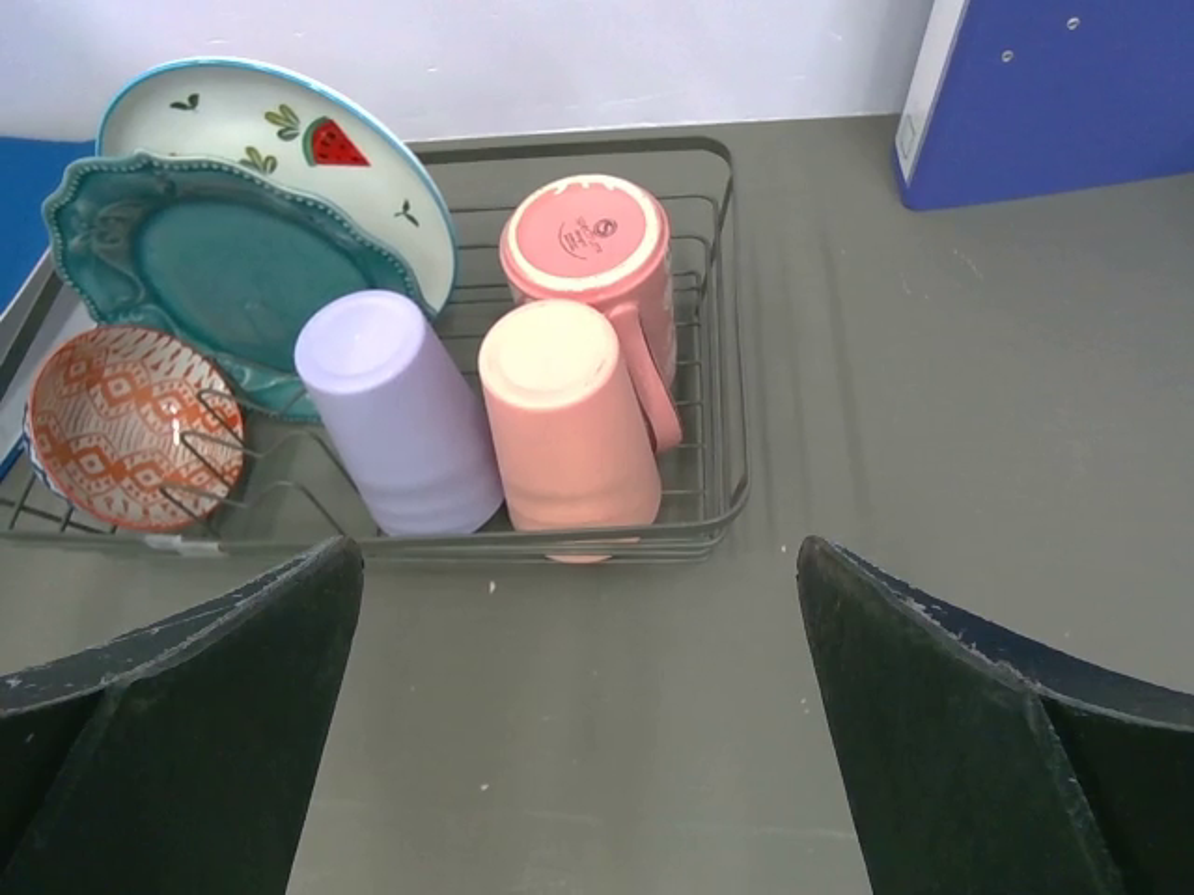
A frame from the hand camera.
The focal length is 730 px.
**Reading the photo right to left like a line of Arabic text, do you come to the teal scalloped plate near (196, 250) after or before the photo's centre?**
After.

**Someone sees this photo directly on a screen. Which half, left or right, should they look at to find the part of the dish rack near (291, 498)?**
Left.

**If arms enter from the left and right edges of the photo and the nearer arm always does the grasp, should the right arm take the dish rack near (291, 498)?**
No.

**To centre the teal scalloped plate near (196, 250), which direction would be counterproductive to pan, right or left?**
Right.

